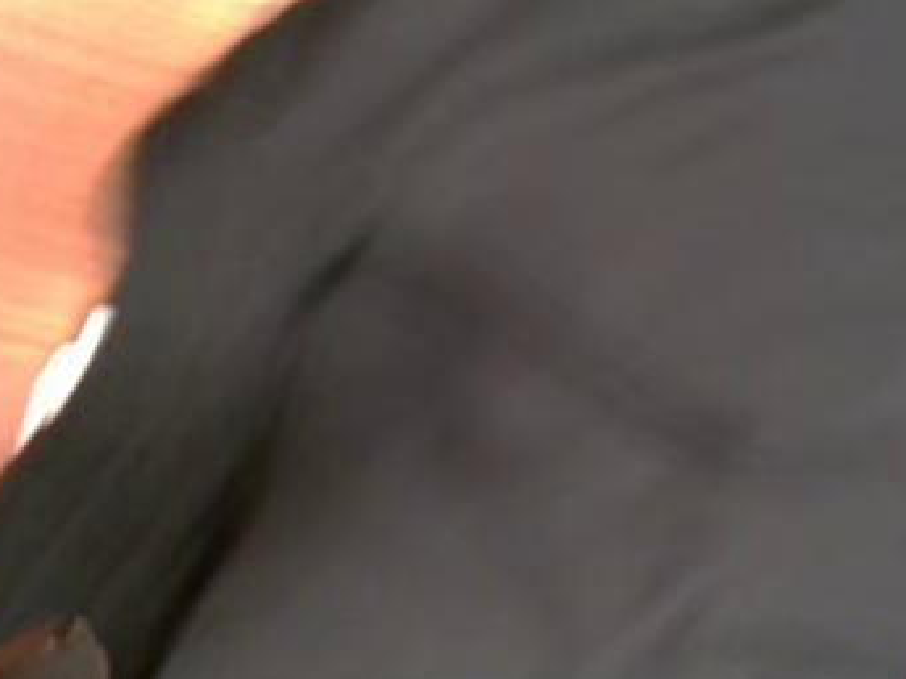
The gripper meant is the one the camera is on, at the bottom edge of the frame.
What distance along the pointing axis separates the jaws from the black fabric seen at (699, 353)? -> Around 18.0 cm.
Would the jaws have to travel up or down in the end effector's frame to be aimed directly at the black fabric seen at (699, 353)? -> Down.
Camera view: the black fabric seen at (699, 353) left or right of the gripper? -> Right.
